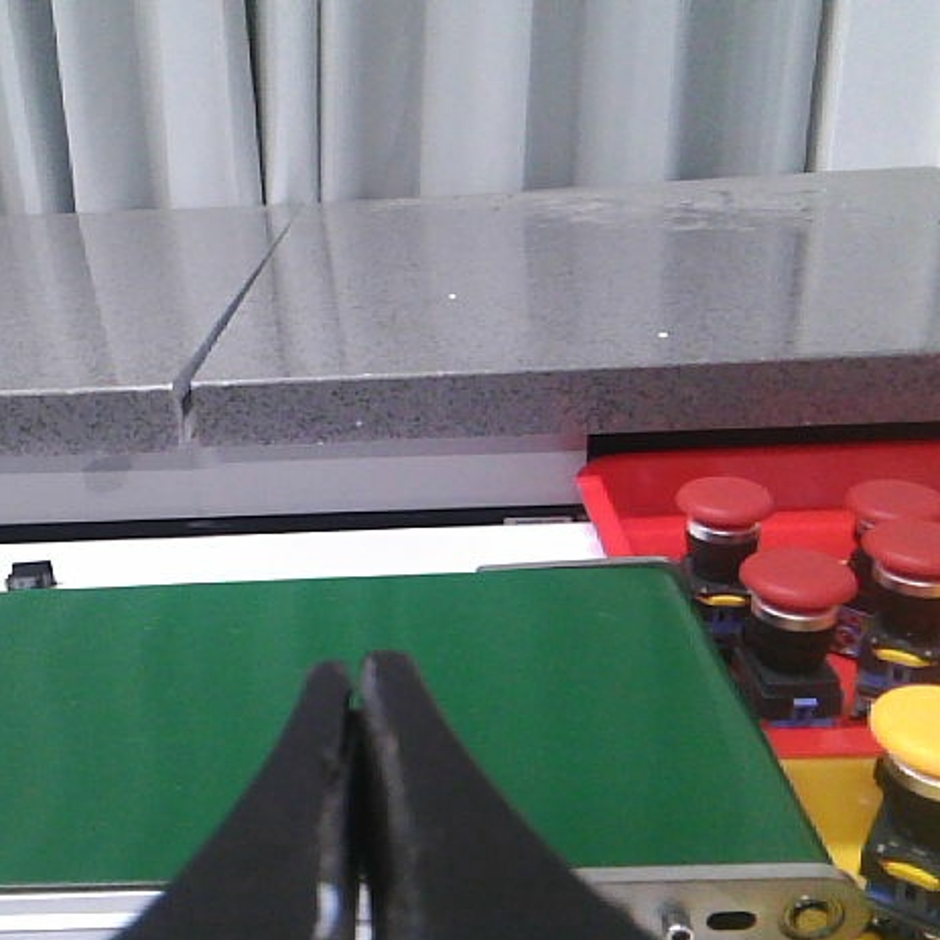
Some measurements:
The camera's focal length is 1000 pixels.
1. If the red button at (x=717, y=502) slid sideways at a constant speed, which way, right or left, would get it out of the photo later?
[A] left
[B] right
[A]
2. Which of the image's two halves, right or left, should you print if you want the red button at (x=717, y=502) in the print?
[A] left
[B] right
[B]
